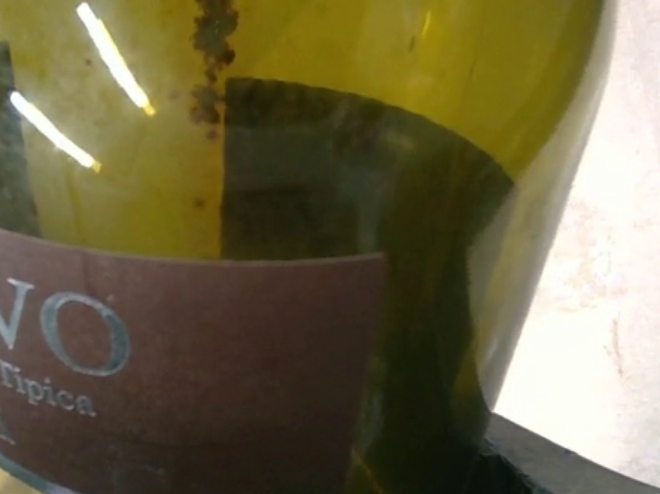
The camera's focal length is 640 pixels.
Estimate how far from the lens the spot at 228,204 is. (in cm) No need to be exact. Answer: 5 centimetres
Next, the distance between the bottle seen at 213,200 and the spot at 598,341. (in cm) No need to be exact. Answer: 41 centimetres
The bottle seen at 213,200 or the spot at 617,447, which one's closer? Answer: the bottle seen at 213,200
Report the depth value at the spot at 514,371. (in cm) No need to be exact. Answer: 46 centimetres
